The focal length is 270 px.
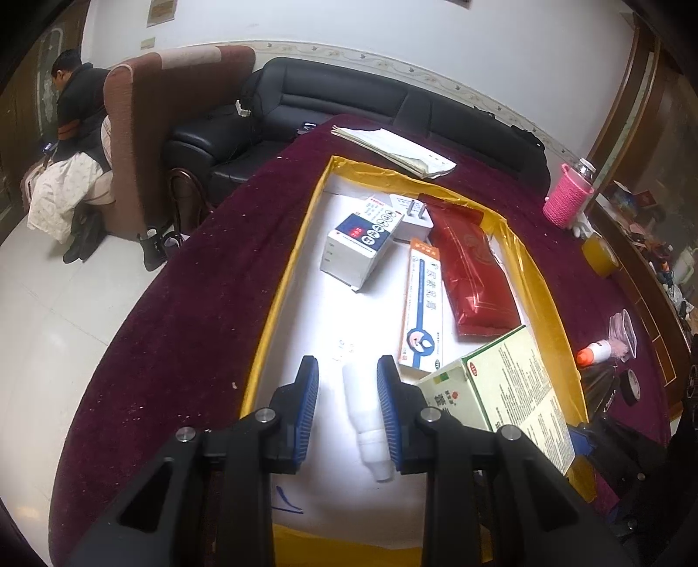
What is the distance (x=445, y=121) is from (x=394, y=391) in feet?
5.006

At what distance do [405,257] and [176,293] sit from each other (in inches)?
7.41

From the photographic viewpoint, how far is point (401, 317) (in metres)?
0.191

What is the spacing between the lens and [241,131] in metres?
1.022

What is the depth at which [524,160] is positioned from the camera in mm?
1221

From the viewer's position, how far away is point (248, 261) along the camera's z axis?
187 millimetres

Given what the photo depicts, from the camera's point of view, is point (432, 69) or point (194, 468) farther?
point (432, 69)

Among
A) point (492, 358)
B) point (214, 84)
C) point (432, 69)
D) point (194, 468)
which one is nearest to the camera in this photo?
point (194, 468)

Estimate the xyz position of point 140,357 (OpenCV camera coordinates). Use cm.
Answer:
(-12.3, 3.8, 12.0)

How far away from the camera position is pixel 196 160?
901mm

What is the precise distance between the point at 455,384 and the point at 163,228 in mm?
1422

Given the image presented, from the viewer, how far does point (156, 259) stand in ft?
3.339

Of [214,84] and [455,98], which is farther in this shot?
[455,98]

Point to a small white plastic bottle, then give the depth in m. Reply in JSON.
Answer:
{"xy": [363, 419], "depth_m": 0.126}

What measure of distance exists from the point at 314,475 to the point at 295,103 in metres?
1.531

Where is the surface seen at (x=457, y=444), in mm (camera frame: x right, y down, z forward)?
(30, 42, 61)

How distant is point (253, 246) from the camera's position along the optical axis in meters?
0.197

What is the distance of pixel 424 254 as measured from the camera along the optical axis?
21.4 centimetres
